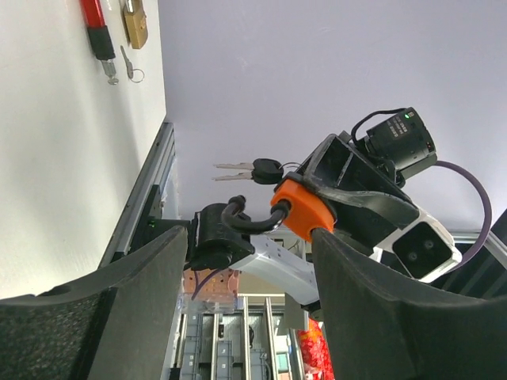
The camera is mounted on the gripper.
how far is the brass padlock away from the gripper tips
[centimetres] Digits only.

31.1

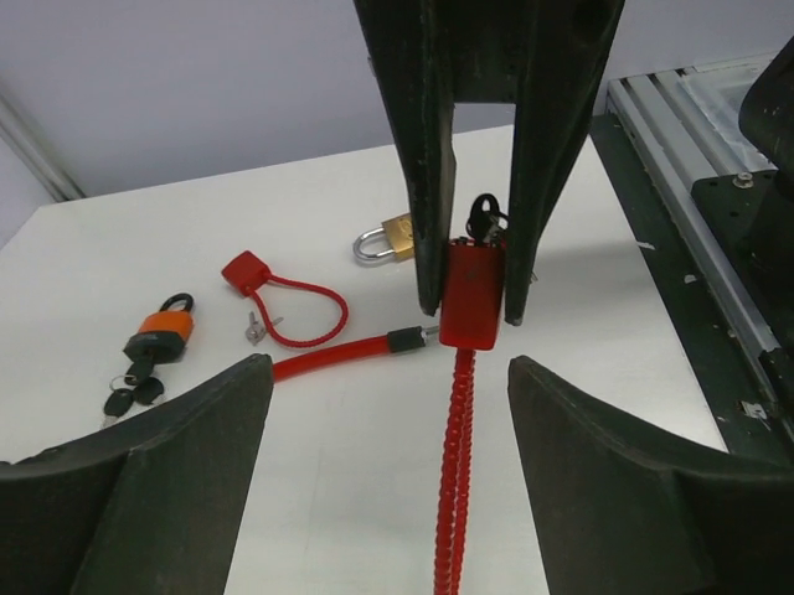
how far is the lock near [161, 337] away from the gripper tips
[centimetres] Digits only.

30.5

